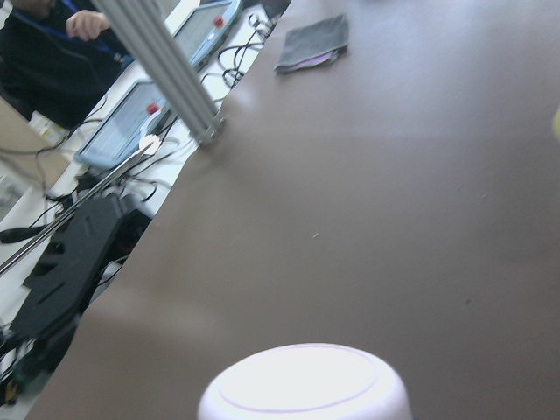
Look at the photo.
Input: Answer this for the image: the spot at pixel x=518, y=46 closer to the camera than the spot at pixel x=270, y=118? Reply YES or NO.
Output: YES.
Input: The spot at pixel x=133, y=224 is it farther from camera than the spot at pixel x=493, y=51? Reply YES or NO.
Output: YES.
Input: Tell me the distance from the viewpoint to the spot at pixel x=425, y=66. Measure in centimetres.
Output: 60.5 cm.
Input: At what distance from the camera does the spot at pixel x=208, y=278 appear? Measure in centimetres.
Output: 54.1 cm.
